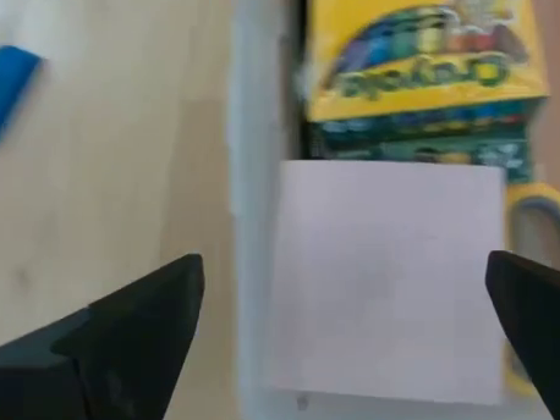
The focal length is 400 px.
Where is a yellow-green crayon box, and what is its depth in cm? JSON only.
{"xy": [421, 48], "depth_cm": 12.2}
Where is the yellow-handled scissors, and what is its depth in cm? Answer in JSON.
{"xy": [538, 198], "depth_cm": 13.7}
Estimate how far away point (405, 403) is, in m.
0.128
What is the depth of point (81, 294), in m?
0.168
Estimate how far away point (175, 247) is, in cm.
16.5
